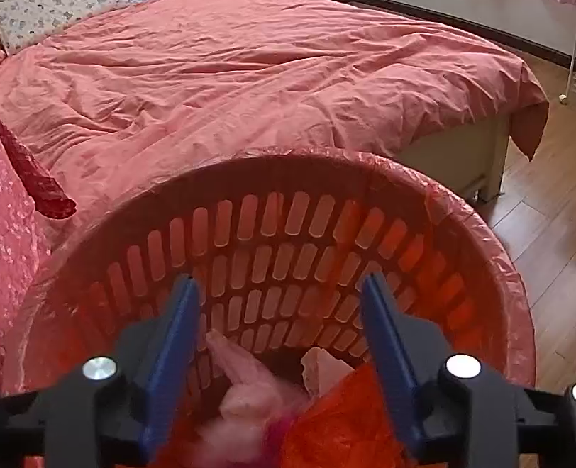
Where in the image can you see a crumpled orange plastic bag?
(341, 454)

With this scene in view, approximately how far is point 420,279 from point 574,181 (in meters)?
1.355

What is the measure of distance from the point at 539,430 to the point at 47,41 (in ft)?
7.186

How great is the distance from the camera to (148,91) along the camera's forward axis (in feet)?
3.417

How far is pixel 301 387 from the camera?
39.3 centimetres

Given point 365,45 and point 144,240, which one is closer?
point 144,240

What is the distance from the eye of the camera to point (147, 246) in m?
0.309

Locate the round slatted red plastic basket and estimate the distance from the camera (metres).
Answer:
[284,227], 0.343 metres

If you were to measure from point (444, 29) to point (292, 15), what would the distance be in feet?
1.786

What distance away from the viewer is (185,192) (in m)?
0.310

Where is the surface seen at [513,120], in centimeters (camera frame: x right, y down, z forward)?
(63.9, -30.4, 108.0)

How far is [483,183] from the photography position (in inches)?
47.23

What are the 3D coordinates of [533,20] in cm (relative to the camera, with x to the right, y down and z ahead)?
(135.5, -112.1, 189.6)

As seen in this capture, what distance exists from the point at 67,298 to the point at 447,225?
0.238 m

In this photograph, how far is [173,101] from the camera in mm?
967

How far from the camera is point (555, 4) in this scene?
67.77 inches

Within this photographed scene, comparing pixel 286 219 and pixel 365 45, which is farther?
pixel 365 45

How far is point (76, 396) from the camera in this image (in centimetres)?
6.8

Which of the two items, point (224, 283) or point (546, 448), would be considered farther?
point (224, 283)
